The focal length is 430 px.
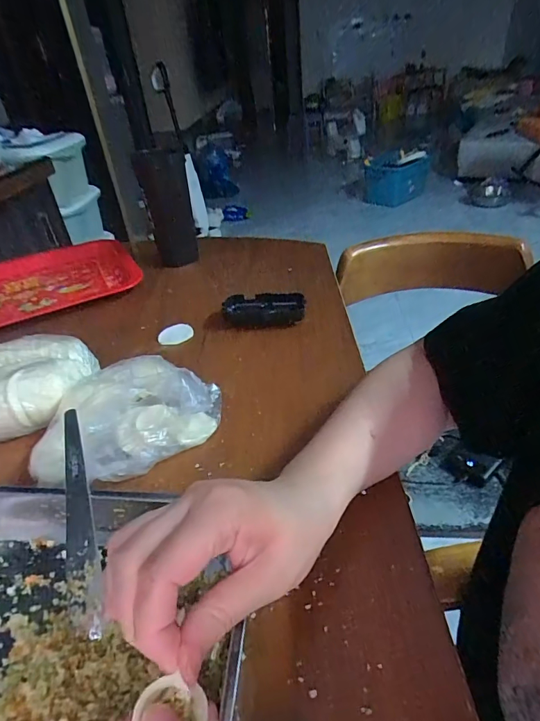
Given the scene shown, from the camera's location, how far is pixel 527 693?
26.9 centimetres

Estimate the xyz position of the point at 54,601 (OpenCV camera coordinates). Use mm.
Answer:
(-151, 168, 299)

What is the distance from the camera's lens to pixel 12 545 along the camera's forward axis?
0.336 m

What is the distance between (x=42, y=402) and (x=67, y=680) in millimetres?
263

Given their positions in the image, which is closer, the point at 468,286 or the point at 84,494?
the point at 84,494

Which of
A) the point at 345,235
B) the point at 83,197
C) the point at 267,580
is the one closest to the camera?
the point at 267,580

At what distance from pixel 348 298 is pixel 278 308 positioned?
17.59 inches

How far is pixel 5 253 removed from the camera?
1.198 meters

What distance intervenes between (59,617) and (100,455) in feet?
0.411

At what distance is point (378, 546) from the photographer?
0.311 metres

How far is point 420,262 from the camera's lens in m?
1.022

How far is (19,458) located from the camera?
1.469 feet

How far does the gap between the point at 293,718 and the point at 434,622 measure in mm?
103

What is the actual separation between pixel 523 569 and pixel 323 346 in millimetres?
317

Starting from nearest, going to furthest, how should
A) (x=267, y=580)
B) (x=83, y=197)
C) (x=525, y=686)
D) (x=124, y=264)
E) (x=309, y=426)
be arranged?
(x=267, y=580) → (x=525, y=686) → (x=309, y=426) → (x=124, y=264) → (x=83, y=197)

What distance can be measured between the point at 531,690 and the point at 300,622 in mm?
147

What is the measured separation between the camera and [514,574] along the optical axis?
28.7 cm

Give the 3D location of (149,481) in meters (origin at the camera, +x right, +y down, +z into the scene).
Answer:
(-0.106, 0.106, 0.374)

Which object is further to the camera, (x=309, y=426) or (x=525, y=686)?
(x=309, y=426)

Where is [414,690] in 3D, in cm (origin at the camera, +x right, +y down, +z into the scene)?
(8.2, 18.8, 24.3)

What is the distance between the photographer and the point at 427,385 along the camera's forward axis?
0.369 m

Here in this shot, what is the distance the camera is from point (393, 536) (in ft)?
1.035
